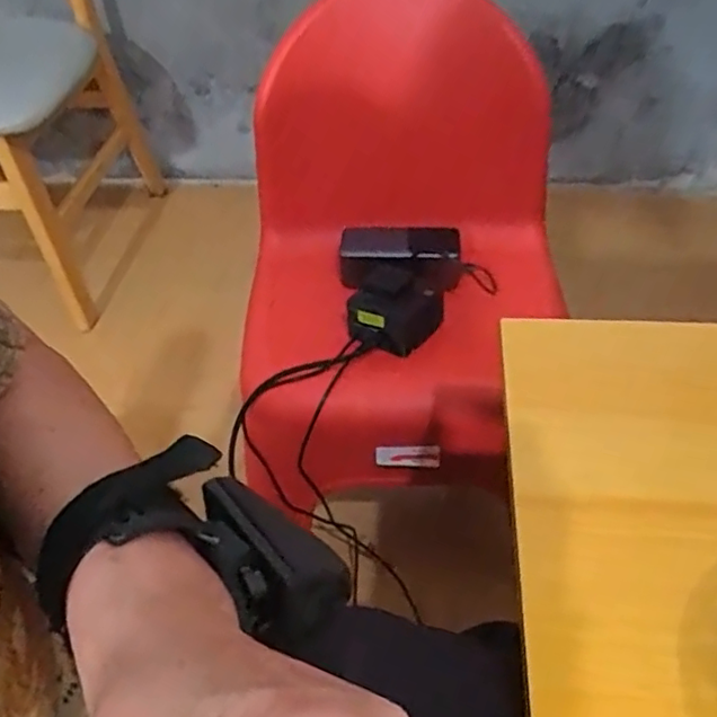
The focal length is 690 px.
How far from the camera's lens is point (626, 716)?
0.28m

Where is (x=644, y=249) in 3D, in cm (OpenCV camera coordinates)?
(53.9, -20.5, 130.2)

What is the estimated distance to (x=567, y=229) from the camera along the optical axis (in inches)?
53.23

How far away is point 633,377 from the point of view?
395mm

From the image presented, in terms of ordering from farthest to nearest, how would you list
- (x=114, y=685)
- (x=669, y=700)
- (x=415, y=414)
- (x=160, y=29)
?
(x=160, y=29) → (x=415, y=414) → (x=669, y=700) → (x=114, y=685)

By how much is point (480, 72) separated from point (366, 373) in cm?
35.2

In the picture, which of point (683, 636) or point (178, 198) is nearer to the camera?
point (683, 636)

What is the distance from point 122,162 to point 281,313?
861 millimetres

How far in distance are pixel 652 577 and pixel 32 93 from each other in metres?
1.30

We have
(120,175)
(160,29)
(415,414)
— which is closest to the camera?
(415,414)

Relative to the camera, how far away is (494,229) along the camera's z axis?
836 millimetres

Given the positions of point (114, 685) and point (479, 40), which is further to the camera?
point (479, 40)

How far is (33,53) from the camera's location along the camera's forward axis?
118.9 centimetres

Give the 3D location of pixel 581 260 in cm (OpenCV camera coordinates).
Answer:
(44.8, -19.6, 138.7)

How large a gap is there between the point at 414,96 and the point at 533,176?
174 mm

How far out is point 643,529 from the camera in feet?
1.09

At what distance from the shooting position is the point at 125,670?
172mm

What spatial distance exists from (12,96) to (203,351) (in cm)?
56.9

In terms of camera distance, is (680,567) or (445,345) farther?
(445,345)

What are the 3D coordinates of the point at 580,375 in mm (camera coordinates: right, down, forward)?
(130, 10, 403)

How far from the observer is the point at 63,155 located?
1.40 meters

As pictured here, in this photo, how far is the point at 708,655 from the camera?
0.956 feet

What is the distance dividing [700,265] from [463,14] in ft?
2.62
